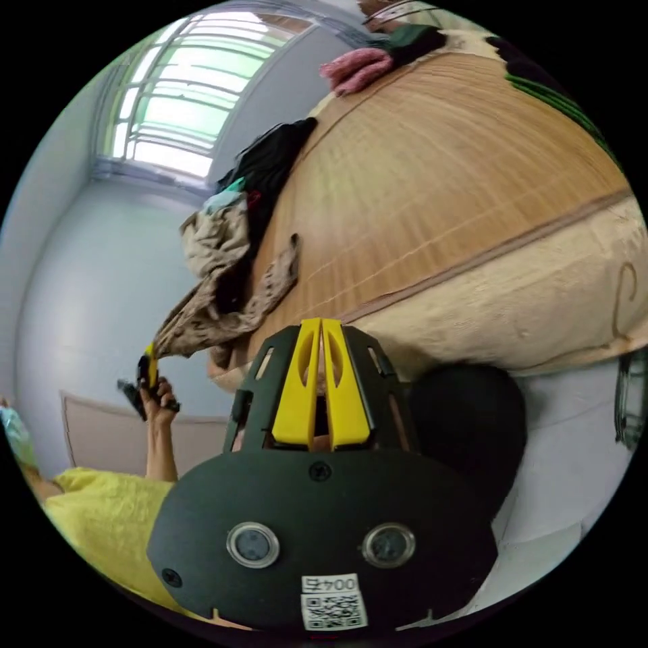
The 3D distance between the surface at (319, 256) and the surface at (163, 233) comes to 241.4 centimetres.
From the lens, the surface at (397, 166) is about 18.7 centimetres away.
From the viewpoint of this photo, the surface at (429, 204) is 14.5 centimetres away.
Relative to the camera, the surface at (163, 233) sits at a depth of 154.0 centimetres.
In this image, the depth of the surface at (204, 234) is roughly 63.6 centimetres.
The surface at (319, 256) appears at a camera distance of 29.4 centimetres.
Checking the surface at (444, 216) against the surface at (270, 225), the one with less depth is the surface at (444, 216).
Straight-line distance, the surface at (204, 234) to the surface at (429, 204): 81.7 centimetres.
